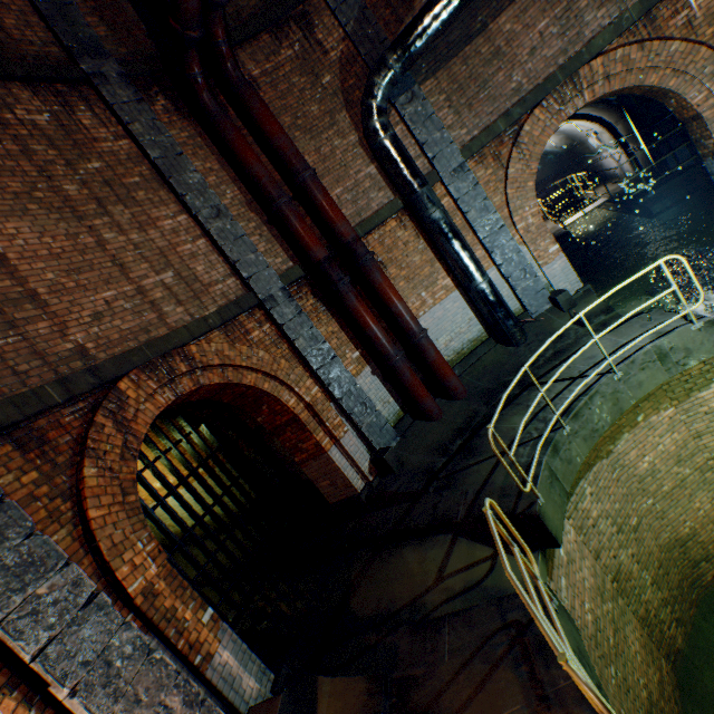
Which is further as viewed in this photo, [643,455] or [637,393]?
[643,455]

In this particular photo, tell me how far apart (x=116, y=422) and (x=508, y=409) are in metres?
6.64

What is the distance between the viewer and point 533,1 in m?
7.51

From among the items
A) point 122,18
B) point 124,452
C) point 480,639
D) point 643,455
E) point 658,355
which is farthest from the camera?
point 122,18

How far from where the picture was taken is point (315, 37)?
8.28 meters

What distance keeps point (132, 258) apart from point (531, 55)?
30.5 feet

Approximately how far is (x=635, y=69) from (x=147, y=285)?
1045 cm

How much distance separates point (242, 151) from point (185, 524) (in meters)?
7.70

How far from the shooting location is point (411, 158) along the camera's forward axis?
8.24m

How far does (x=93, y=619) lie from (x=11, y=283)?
13.3 feet

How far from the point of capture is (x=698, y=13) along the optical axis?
21.7 feet

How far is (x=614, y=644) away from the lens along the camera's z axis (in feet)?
17.5

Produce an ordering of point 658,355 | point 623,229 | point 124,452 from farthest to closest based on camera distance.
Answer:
point 623,229, point 658,355, point 124,452

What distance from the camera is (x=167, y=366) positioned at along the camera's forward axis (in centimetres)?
546

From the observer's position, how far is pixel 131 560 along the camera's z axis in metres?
3.79

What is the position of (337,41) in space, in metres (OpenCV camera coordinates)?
(-0.46, -7.35, 8.32)

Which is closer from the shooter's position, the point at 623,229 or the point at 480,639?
the point at 480,639

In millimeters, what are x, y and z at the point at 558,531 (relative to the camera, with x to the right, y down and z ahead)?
(2770, 2401, 4910)

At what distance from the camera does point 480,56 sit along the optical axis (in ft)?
26.6

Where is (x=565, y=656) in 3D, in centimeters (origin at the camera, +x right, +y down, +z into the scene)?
(122, 176, 209)

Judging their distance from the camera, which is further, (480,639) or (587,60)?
(587,60)

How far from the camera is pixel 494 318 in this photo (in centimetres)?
881

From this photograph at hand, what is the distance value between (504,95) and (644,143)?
766 cm
